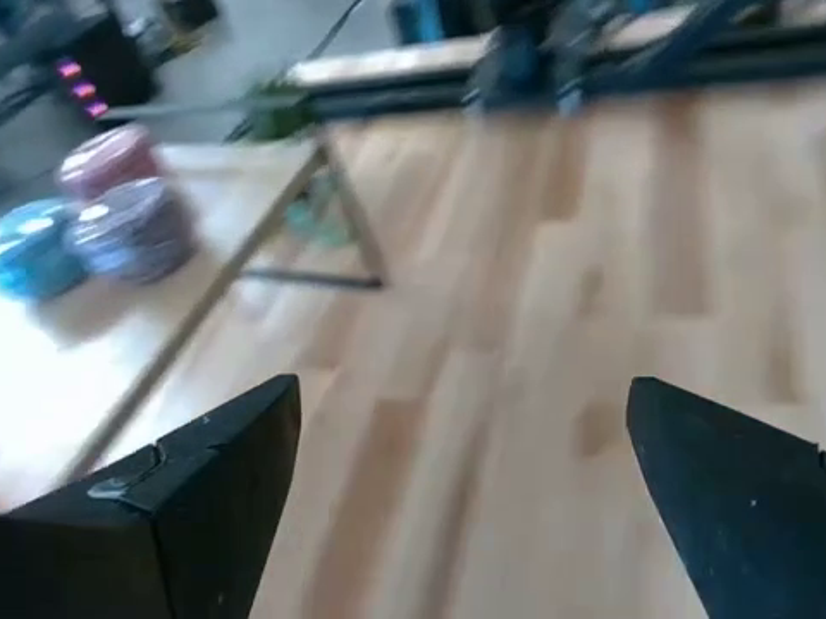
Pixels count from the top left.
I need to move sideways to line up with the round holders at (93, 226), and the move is 7.7 in left.
